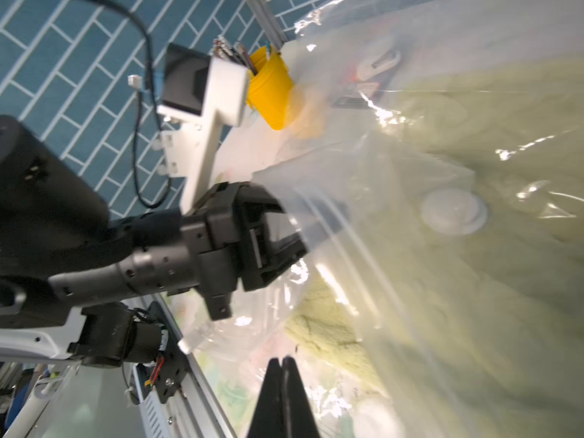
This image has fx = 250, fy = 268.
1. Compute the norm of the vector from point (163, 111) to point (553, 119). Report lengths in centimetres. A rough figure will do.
32
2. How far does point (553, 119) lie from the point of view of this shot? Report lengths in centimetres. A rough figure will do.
24
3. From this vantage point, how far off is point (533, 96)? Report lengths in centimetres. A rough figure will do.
26
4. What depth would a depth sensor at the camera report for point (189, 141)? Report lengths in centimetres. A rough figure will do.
15
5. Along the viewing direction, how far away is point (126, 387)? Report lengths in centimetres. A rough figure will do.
44
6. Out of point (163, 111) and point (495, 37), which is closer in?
point (163, 111)
